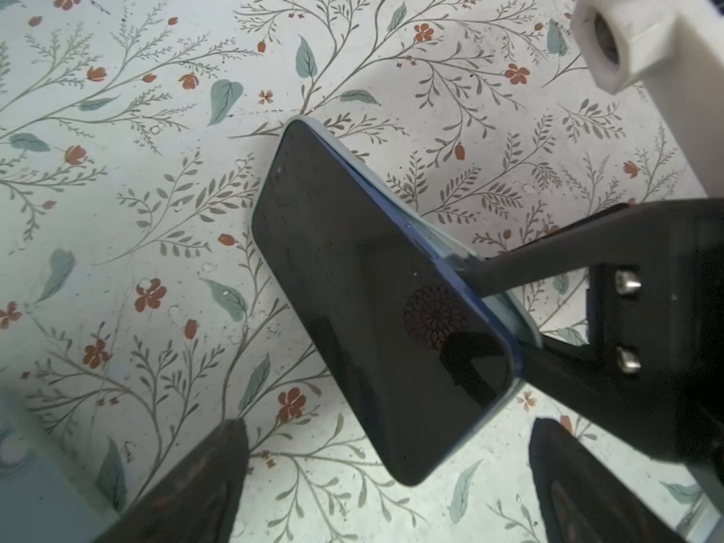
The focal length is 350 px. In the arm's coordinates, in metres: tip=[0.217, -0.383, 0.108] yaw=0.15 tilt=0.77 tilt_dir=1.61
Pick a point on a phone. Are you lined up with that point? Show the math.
Phone: pixel (420, 353)
Going straight down, the gripper lands at: (372, 413)
Offset right in the image ≈ 0.015 m
Offset up in the image ≈ 0.021 m
Image right, in the arm's axes = (cos(yaw), sin(yaw)) = (cos(0.15), sin(0.15)) = (0.989, 0.149)
Image up, in the arm's axes = (-sin(yaw), cos(yaw)) = (-0.149, 0.989)
Move = offset right × image right + offset up × image up = 0.015 × (0.989, 0.149) + 0.021 × (-0.149, 0.989) = (0.012, 0.023) m
New position = tip + move = (0.217, -0.383) + (0.012, 0.023) = (0.229, -0.360) m
Length of the move = √(0.012² + 0.023²) = 0.026 m
Lined up (within 0.02 m)? 0.026 ≥ 0.02, so no
